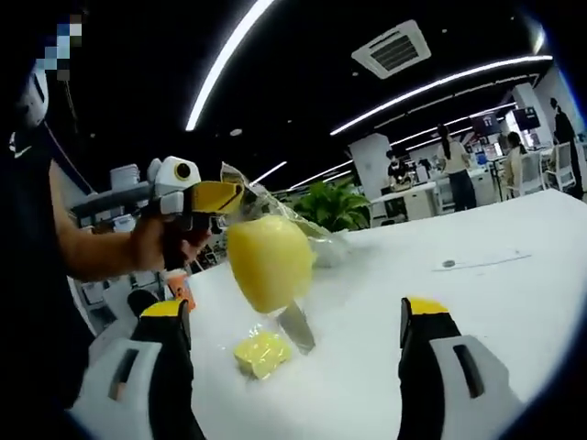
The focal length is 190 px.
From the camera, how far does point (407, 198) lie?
8.873 ft

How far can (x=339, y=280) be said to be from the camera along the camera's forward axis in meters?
0.58

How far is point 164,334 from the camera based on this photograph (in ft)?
0.20

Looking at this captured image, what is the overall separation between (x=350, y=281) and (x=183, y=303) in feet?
1.73

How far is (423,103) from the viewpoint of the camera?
3.44 m

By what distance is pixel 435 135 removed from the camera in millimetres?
4480

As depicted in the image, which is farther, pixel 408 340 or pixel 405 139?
pixel 405 139

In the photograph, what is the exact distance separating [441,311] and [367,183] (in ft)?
18.88

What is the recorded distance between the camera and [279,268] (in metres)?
0.12

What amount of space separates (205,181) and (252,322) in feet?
1.45

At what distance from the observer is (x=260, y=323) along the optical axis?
0.45 metres

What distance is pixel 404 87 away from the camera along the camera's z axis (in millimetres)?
2647

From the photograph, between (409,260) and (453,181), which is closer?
(409,260)

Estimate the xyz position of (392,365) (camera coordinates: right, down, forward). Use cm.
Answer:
(14.0, 21.6, 19.0)

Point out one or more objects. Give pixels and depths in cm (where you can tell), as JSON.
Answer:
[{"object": "clear plastic bag", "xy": [240, 181]}, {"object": "pale yellow silicone block", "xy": [271, 261], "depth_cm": 11.9}, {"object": "potted plant", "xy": [335, 206], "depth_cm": 68.8}, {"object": "white table", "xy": [477, 302]}]

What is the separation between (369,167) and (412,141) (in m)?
1.83

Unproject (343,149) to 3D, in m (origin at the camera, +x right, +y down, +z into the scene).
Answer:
(1.449, -1.986, 5.423)

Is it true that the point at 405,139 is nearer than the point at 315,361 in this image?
No
